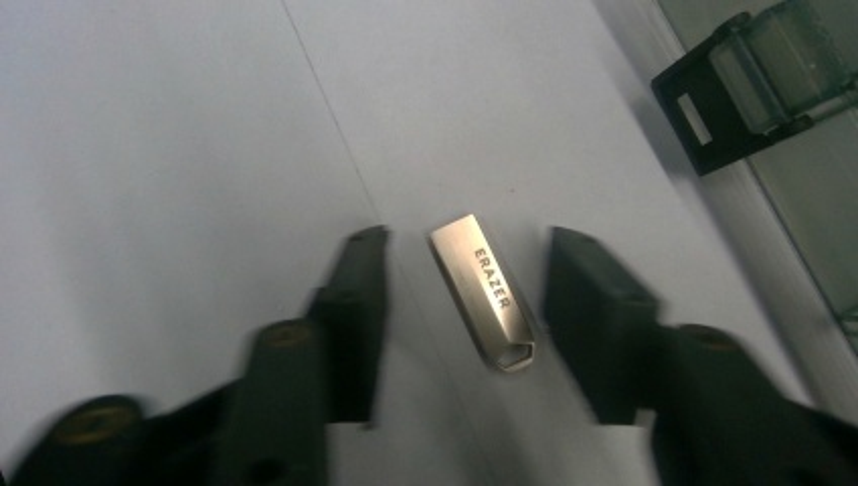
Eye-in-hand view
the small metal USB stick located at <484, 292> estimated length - 38 mm
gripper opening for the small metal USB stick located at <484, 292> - 13 mm
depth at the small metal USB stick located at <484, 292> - 107 mm
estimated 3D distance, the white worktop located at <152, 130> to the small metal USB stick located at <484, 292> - 97 mm
